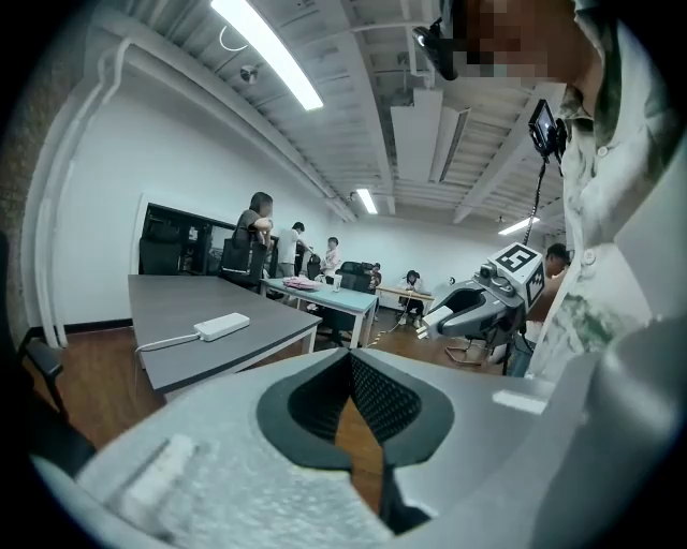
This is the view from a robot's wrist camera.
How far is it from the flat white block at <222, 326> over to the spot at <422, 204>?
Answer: 452.4 centimeters
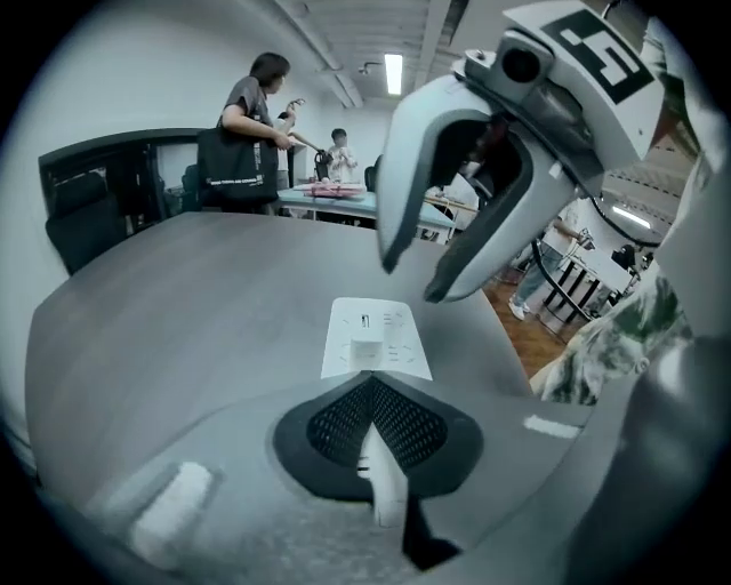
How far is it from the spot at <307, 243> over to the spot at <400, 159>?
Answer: 30.7 centimeters
